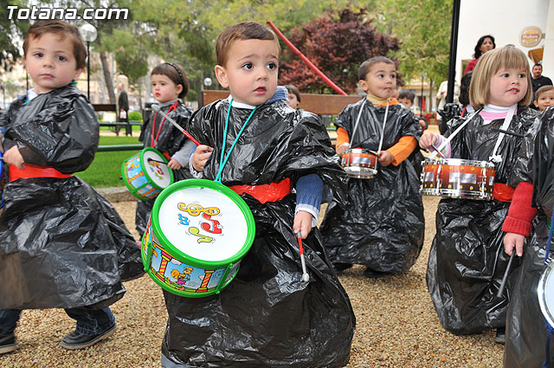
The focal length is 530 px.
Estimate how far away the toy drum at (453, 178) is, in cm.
251.8
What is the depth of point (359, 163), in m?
3.45
